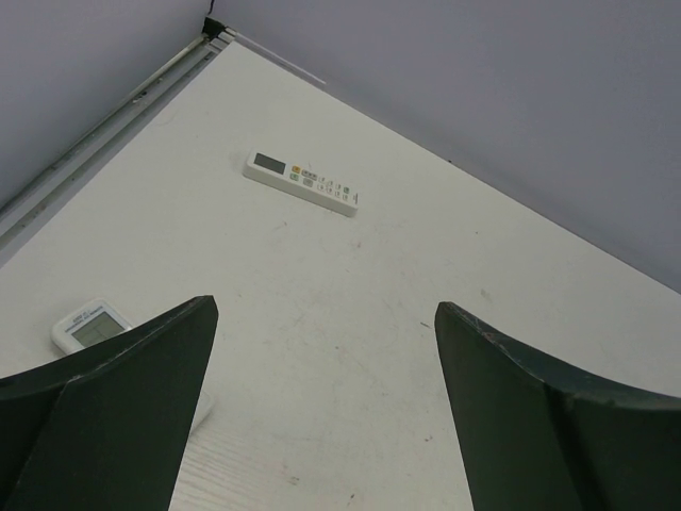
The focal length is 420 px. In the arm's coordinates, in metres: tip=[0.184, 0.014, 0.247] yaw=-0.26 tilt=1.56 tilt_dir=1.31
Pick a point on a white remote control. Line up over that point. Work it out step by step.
White remote control: at (289, 178)
Where the gripper would land: (204, 455)
Offset right in the picture ≈ 0.033 m
Offset up in the picture ≈ 0.312 m
Picture right, in the arm's axes = (cos(yaw), sin(yaw)) = (cos(-0.26), sin(-0.26)) = (0.966, -0.257)
Picture up, in the arm's axes = (-sin(yaw), cos(yaw)) = (0.257, 0.966)
Move = offset right · picture right + offset up · picture up = 0.033 · (0.966, -0.257) + 0.312 · (0.257, 0.966) = (0.112, 0.293) m
Goal = tip + move = (0.184, 0.014) + (0.112, 0.293) = (0.296, 0.307) m
Distance to move = √(0.112² + 0.293²) = 0.314 m
Already lined up (within 0.02 m)? 0.314 ≥ 0.02, so no
